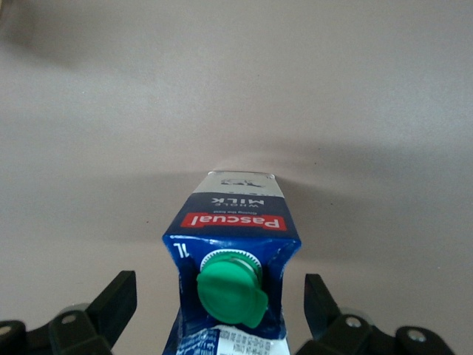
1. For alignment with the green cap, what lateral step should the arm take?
That's 0.007 m right.
